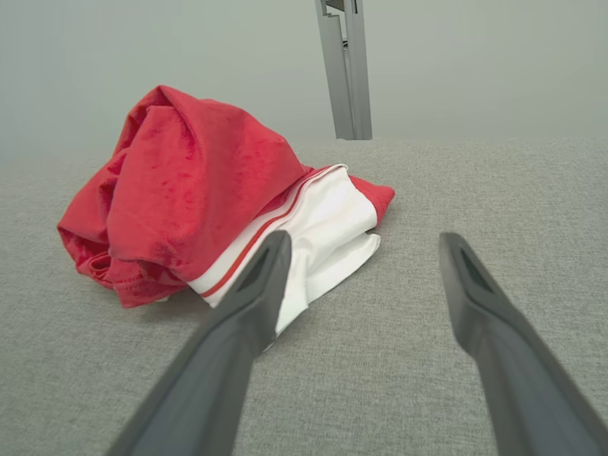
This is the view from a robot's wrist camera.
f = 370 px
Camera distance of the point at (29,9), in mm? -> 749 mm
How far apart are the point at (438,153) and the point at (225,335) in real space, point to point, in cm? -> 34.6 cm
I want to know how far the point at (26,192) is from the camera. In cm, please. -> 47.8 cm
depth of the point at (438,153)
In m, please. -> 0.371 m
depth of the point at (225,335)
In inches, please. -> 3.1 in
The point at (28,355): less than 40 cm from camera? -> yep
